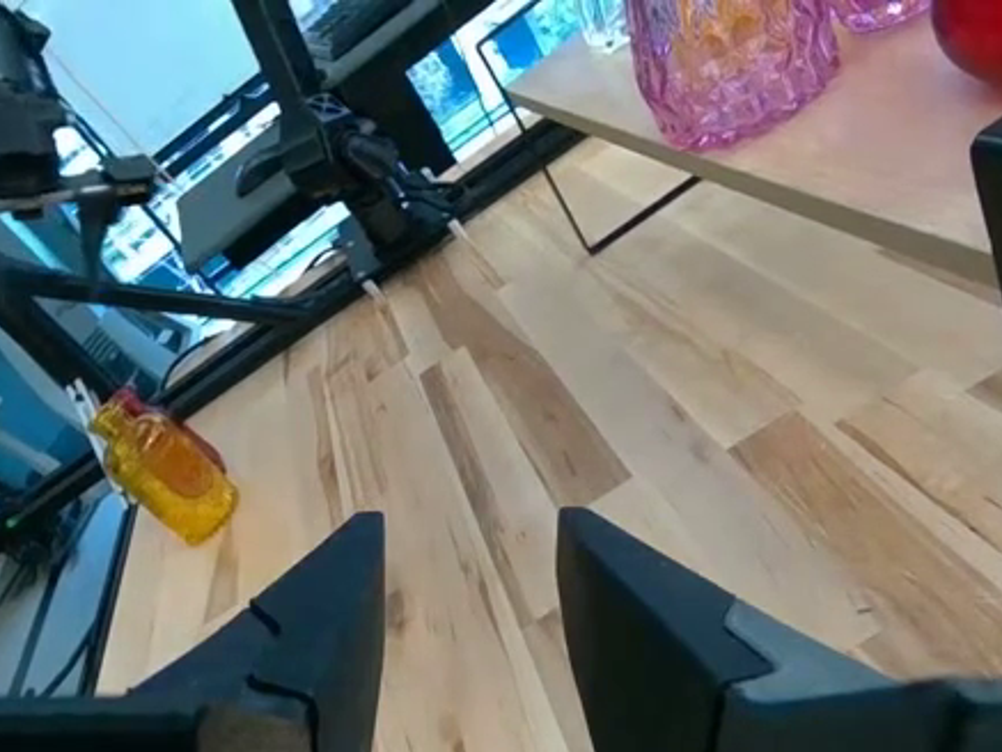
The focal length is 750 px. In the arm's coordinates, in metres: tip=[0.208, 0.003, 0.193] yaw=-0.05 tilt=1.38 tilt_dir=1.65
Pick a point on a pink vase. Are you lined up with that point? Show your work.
Pink vase: at (737, 58)
Spot straight below the gripper: below the image
Gap right in the image: about 0.110 m
Gap up in the image: about 0.212 m
Image right, in the arm's axes = (cos(yaw), sin(yaw)) = (cos(-0.05), sin(-0.05)) = (0.999, -0.050)
Image up, in the arm's axes = (-sin(yaw), cos(yaw)) = (0.050, 0.999)
Move = gap right * image right + gap up * image up = 0.110 * (0.999, -0.050) + 0.212 * (0.050, 0.999) = (0.120, 0.206) m
Goal = tip + move = (0.208, 0.003) + (0.120, 0.206) = (0.328, 0.209) m
Distance to move = sqrt(0.120^2 + 0.206^2) = 0.238 m
Lined up (within 0.02 m)? 0.238 >= 0.02, so no
